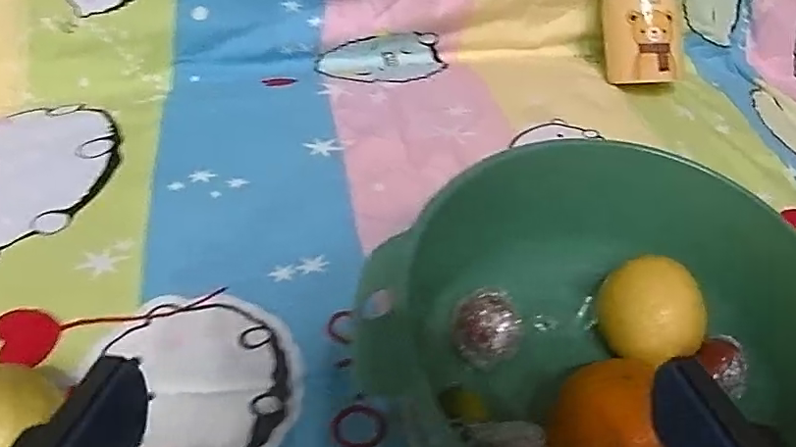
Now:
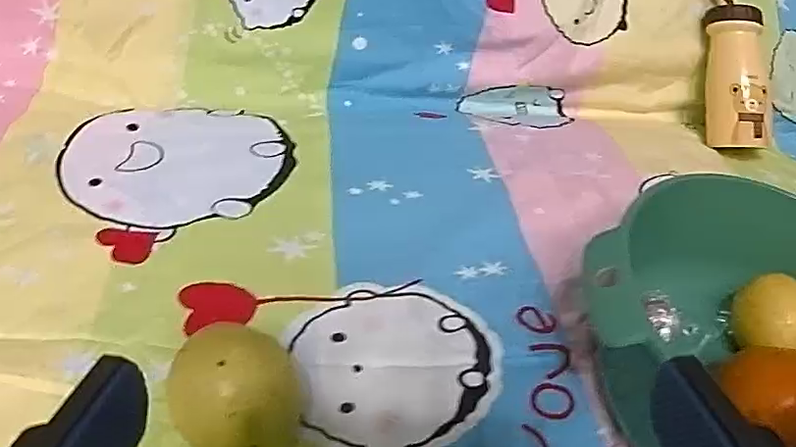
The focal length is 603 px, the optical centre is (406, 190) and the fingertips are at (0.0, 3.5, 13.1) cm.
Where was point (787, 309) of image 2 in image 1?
[659, 304]
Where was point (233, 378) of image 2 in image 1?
out of view
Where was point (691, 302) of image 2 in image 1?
[550, 290]
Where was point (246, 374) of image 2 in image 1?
[3, 428]
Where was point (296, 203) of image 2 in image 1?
[114, 208]
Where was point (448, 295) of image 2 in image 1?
[254, 303]
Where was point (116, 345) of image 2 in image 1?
out of view
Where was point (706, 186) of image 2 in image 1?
[552, 156]
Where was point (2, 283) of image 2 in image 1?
out of view
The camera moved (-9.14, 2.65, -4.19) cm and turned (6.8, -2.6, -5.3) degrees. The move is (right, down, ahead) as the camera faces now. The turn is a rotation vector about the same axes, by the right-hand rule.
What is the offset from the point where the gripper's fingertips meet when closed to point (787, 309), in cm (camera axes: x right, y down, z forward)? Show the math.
Match in image 1: (659, 304)
Lens distortion: too large to triangulate
Depth ≈ 28.1 cm
Right of the camera ≈ 21.2 cm
Down from the camera ≈ 6.6 cm
Offset = (right, down, depth) − fingertips = (21.2, 6.6, 28.1) − (0.0, 3.5, 13.1) = (21.2, 3.1, 15.0) cm
Is that point where the fingertips would close? no
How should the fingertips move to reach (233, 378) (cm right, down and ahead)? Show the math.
Match in image 1: out of view, so can't triangulate
Depth ≈ 20.8 cm
Right of the camera ≈ -6.4 cm
Down from the camera ≈ 7.0 cm
Offset = (right, down, depth) − fingertips = (-6.4, 7.0, 20.8) − (0.0, 3.5, 13.1) = (-6.4, 3.5, 7.7) cm
Is that point where the fingertips would close? no
